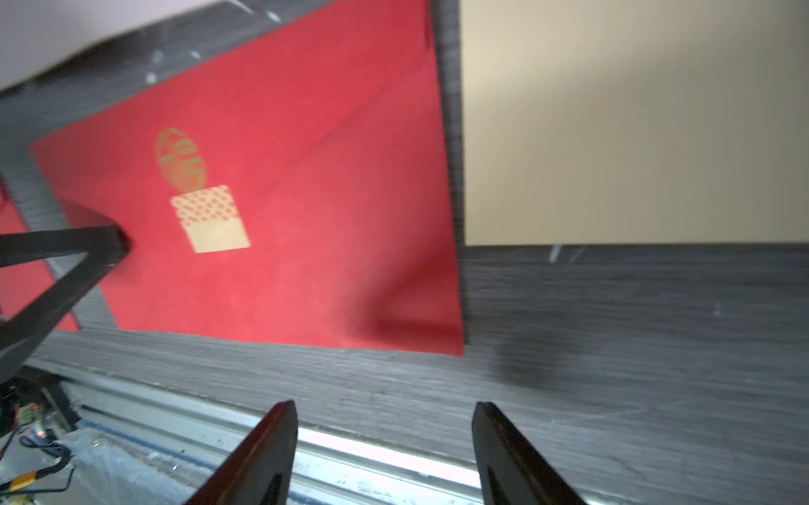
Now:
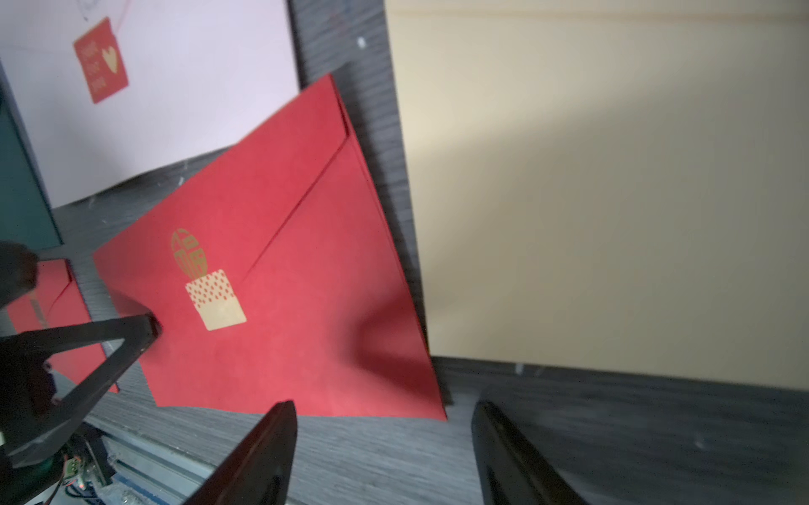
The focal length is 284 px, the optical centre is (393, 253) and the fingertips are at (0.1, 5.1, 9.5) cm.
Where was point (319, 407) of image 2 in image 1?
[327, 339]
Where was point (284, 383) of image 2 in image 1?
[289, 314]
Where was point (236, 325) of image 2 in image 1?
[235, 249]
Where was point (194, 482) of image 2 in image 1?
[178, 416]
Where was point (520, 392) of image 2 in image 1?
[551, 281]
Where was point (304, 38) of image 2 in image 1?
out of view
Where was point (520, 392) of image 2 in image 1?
[550, 281]
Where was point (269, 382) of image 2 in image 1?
[270, 313]
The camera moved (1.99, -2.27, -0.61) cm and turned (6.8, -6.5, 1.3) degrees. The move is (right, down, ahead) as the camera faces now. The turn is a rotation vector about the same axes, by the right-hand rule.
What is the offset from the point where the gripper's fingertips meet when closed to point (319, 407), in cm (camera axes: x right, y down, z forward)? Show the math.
In image 1: (327, 339)
Lens distortion: small, but non-square pixels can throw off triangulation
Depth by eye: about 12.8 cm
Right of the camera: about -3.3 cm
Down from the camera: about 6.5 cm
Offset = (right, down, depth) - fingertips = (-3.3, 6.5, 12.8) - (0.1, 5.1, 9.5) = (-3.4, 1.4, 3.3) cm
Is that point where the fingertips would close? no
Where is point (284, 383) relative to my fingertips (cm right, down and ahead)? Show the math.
In image 1: (289, 314)
Lens distortion: small, but non-square pixels can throw off triangulation
Depth by eye: about 13.5 cm
Right of the camera: about -5.2 cm
Down from the camera: about 5.8 cm
Offset = (right, down, depth) - fingertips = (-5.2, 5.8, 13.5) - (0.1, 5.1, 9.5) = (-5.3, 0.7, 4.0) cm
Is that point where the fingertips would close? no
